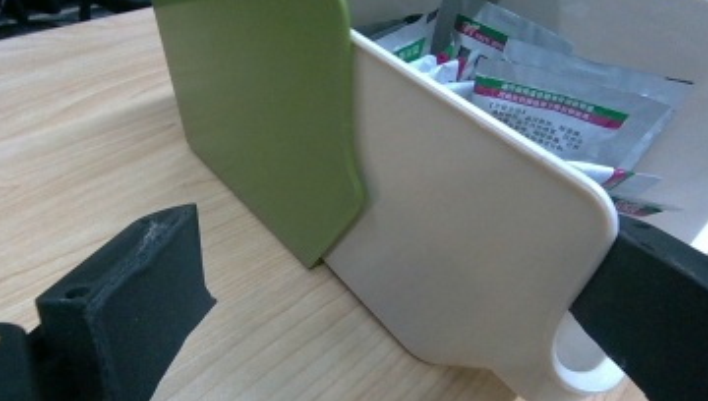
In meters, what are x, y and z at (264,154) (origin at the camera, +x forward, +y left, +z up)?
(0.175, 0.037, 0.019)

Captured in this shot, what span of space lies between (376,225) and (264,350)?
0.238 ft

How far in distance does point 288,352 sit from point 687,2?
0.190m

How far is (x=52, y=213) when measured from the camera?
0.694ft

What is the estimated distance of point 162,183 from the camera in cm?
23.2

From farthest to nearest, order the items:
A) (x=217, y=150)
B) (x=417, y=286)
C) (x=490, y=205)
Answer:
1. (x=217, y=150)
2. (x=417, y=286)
3. (x=490, y=205)

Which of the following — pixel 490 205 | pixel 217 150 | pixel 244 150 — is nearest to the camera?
pixel 490 205

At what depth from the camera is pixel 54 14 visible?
5.304ft

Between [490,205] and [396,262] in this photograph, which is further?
[396,262]

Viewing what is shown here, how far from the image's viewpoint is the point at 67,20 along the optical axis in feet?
5.238

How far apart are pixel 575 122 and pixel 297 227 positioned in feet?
0.378

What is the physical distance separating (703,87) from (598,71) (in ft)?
0.113

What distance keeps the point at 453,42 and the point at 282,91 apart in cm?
10.3

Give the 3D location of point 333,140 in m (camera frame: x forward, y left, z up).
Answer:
(0.132, 0.006, 0.018)

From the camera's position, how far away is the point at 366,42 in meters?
0.108

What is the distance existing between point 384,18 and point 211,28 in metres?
0.086

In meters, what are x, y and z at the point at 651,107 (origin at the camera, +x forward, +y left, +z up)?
(0.150, -0.103, 0.032)

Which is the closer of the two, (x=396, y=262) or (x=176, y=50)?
(x=396, y=262)

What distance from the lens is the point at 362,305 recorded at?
0.186 metres

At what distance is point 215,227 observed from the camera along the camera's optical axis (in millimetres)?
212

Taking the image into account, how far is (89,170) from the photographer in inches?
9.31

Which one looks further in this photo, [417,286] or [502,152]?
[417,286]

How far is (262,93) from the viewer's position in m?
0.154
